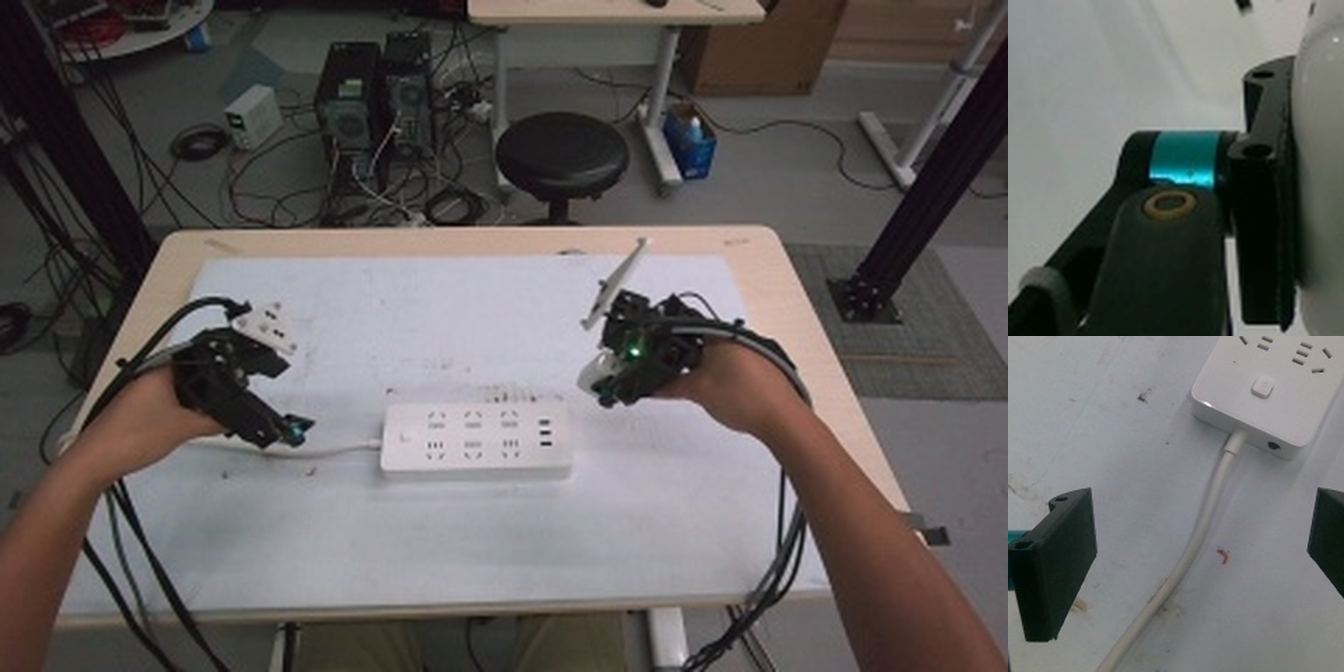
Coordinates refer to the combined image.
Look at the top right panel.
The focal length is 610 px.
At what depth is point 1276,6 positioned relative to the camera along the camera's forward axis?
21.0 centimetres

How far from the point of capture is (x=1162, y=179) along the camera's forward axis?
0.298 feet

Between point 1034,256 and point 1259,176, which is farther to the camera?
point 1034,256

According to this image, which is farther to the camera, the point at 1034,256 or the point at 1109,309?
the point at 1034,256

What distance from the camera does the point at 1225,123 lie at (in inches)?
9.50

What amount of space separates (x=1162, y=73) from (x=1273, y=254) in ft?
0.548

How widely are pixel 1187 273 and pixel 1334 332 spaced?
0.145 feet

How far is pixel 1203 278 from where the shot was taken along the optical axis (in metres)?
0.064

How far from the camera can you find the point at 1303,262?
0.097 metres

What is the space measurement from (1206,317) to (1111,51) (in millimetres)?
197

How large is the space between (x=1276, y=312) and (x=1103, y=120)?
0.168m

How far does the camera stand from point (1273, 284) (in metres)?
0.087

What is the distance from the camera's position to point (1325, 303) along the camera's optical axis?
0.097 metres

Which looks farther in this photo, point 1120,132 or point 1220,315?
point 1120,132

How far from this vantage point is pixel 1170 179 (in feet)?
0.297

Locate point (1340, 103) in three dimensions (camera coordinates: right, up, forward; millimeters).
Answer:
(23, 9, 84)

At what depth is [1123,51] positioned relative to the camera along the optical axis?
245 mm

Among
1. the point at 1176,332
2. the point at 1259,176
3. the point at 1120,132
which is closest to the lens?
the point at 1176,332

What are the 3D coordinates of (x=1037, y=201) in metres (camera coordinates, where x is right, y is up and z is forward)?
(-0.050, -0.012, 0.251)

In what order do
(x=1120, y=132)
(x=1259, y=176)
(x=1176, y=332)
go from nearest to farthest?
(x=1176, y=332) → (x=1259, y=176) → (x=1120, y=132)

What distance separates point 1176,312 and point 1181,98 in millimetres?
187

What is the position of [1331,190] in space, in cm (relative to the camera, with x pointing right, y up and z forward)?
(2.3, -0.4, 8.9)

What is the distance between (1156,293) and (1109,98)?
0.188 meters
